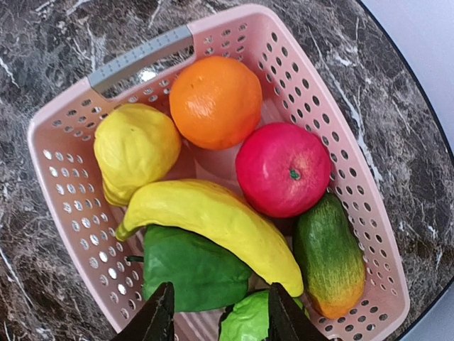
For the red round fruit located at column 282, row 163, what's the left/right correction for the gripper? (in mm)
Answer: Close to 41 millimetres to the right.
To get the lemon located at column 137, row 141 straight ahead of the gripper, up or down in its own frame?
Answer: To aim directly at the lemon located at column 137, row 141, the end effector must shift, in its own frame, up.
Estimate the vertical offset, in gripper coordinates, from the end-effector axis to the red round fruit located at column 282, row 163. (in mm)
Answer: The gripper's vertical error to the red round fruit located at column 282, row 163, expressed in its own frame, is 22 millimetres up.
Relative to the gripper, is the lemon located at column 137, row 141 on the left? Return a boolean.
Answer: true
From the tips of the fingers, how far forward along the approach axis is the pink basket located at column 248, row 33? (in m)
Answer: Looks like 0.144 metres.
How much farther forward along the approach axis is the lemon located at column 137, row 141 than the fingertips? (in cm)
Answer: Roughly 8.7 centimetres.
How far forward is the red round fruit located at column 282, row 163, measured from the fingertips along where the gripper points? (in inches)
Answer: About 3.4 inches along the axis.
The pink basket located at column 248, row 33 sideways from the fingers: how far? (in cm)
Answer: Roughly 2.2 centimetres to the right for the pink basket located at column 248, row 33.
